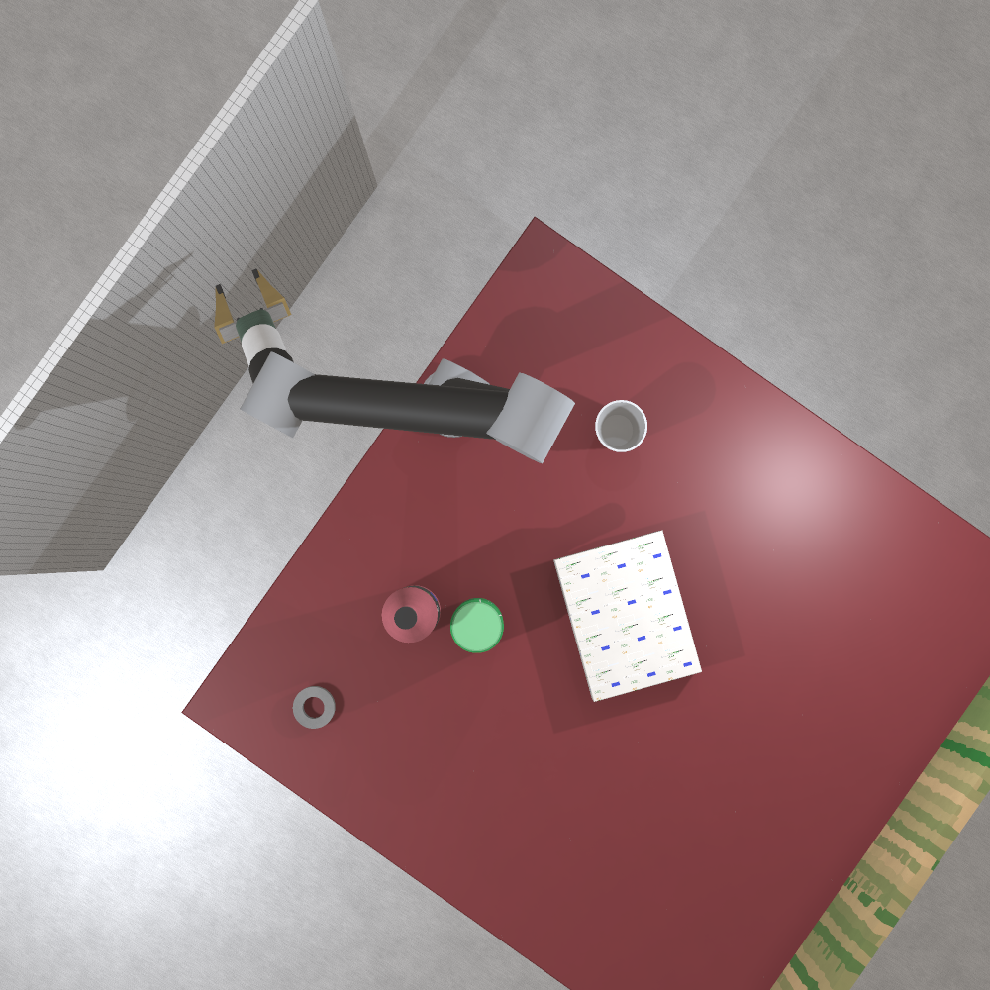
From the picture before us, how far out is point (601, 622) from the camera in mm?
2829

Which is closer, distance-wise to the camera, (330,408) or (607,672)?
(330,408)

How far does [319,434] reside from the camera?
12.543 ft

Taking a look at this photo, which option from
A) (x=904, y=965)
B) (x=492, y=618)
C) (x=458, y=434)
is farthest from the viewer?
(x=904, y=965)

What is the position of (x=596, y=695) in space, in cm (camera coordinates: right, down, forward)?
(14.6, 28.9, 282.6)

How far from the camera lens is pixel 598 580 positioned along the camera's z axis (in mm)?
2831

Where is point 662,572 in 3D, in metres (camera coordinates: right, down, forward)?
(0.242, 0.112, 2.831)

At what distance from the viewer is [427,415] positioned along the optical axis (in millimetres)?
2413

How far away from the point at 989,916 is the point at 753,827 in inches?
44.37

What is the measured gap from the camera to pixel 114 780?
12.479 ft

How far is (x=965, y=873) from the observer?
379.9 centimetres

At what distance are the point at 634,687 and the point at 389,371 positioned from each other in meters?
1.197

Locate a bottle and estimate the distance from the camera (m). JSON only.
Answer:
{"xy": [411, 614], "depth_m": 2.593}

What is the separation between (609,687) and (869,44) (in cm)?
164.6

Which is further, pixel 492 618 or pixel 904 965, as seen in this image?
pixel 904 965

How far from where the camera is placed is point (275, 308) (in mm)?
2664

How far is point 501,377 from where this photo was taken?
114.31 inches

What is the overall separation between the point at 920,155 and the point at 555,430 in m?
1.749
